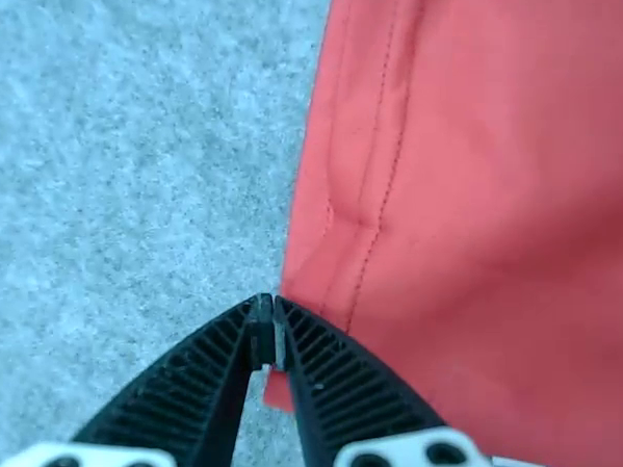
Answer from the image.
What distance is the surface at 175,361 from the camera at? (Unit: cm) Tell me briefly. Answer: The surface at 175,361 is at a depth of 10.0 cm.
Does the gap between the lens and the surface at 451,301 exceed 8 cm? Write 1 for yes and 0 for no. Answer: 1
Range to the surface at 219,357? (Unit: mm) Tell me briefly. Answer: The camera is separated from the surface at 219,357 by 105 mm.
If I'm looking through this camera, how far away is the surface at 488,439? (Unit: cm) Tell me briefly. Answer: The surface at 488,439 is at a depth of 14.0 cm.
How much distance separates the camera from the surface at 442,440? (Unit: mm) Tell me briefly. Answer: From the lens, the surface at 442,440 is about 78 mm away.
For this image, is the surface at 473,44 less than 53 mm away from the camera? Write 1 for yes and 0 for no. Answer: 0
